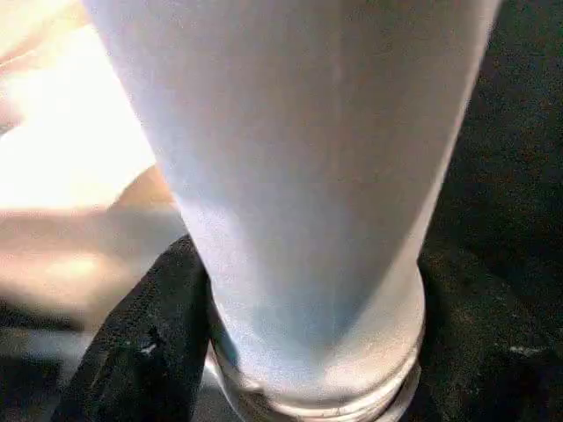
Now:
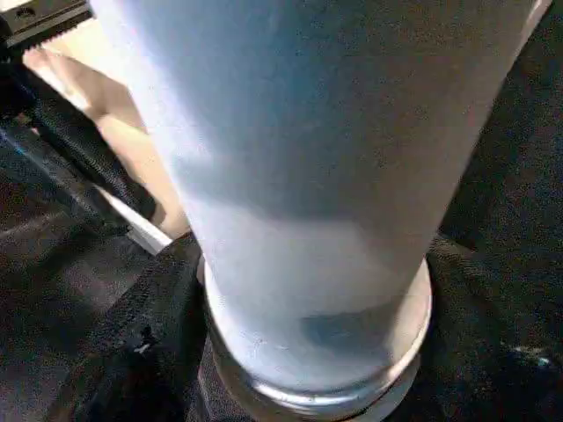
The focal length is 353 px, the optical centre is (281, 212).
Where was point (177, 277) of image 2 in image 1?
on the gripper
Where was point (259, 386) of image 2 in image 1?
moved
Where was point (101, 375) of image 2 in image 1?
on the gripper
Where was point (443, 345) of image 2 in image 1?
on the gripper
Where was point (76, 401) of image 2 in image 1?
on the gripper
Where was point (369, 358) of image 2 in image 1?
moved
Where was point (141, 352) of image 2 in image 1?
on the gripper
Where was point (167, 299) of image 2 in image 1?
on the gripper
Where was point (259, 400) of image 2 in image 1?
on the gripper
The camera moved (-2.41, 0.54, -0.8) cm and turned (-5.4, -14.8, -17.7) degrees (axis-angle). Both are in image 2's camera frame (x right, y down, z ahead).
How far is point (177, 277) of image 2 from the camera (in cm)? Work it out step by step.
Same point in image 1: it moves with the camera, so can't triangulate
Estimated depth ≈ 7.9 cm
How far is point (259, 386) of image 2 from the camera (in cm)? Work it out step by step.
Same point in image 1: it moved, so can't triangulate
Estimated depth ≈ 8.1 cm
